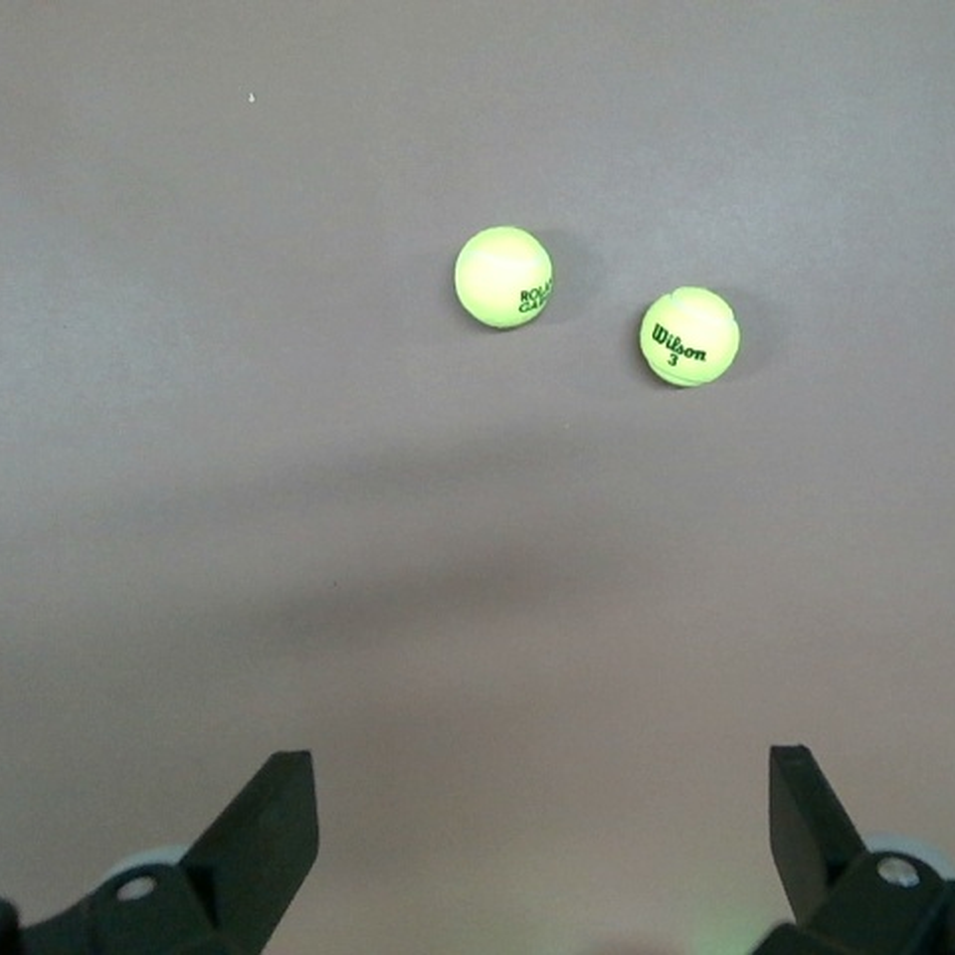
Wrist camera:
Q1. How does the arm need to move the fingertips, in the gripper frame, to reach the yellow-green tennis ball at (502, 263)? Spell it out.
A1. Left by two inches, up by six inches, forward by fourteen inches.

